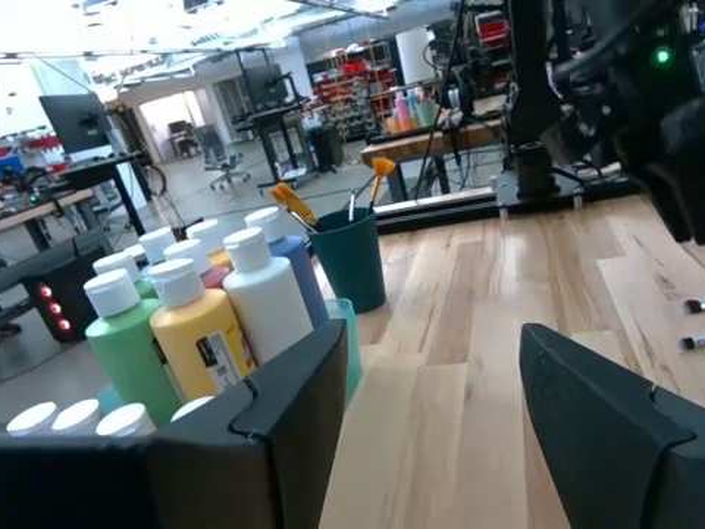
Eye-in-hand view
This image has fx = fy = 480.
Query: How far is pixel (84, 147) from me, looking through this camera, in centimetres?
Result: 313.1 cm.
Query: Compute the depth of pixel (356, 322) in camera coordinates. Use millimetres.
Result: 471 mm.
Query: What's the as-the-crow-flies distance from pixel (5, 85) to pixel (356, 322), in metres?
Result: 4.297 m.
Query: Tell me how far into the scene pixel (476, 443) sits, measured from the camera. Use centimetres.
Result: 28.8 cm.
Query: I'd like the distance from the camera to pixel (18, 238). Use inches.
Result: 124.1 in.
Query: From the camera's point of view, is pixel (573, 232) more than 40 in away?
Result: No.
